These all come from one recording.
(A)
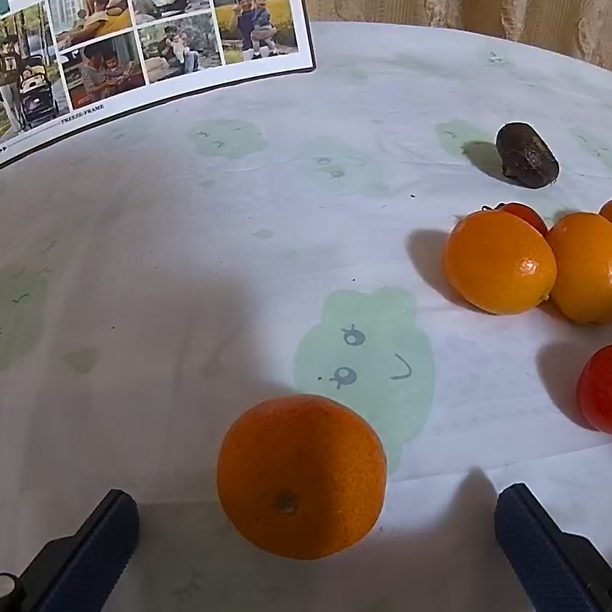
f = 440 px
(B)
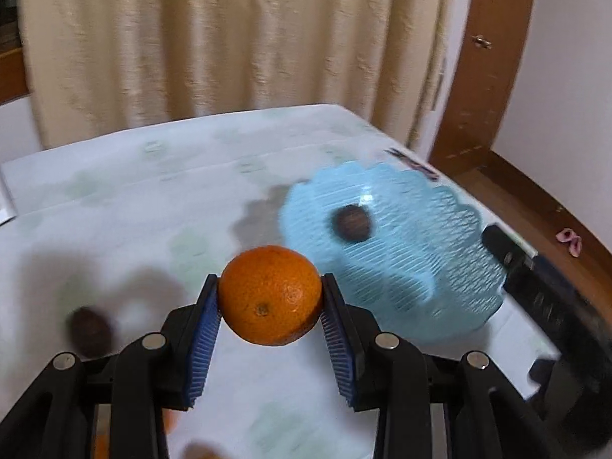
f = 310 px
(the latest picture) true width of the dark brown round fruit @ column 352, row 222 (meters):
0.041
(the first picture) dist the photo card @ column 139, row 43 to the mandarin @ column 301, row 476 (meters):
0.357
